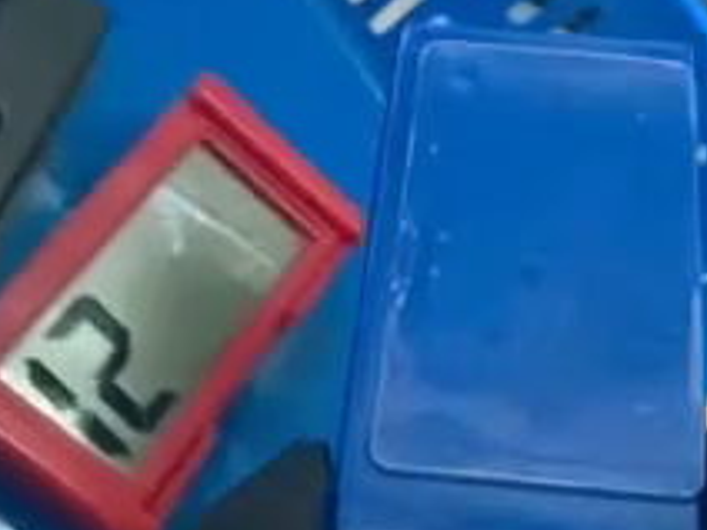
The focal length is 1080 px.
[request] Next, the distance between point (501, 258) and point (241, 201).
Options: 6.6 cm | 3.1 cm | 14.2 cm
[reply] 6.6 cm
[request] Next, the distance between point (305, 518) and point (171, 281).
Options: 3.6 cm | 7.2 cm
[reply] 7.2 cm
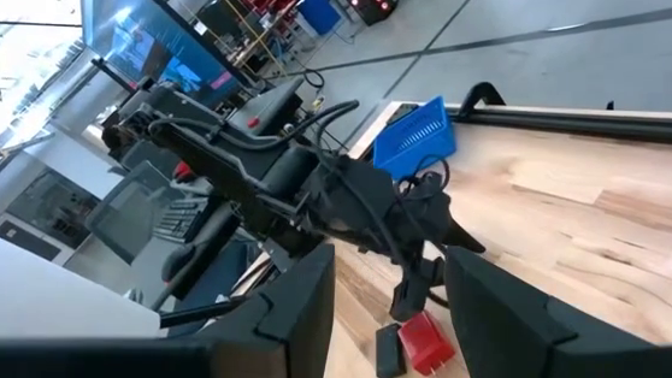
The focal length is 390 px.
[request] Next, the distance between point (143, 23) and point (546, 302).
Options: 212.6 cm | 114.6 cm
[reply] 114.6 cm
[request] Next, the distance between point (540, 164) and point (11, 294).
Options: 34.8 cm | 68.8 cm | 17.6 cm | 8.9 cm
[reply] 68.8 cm
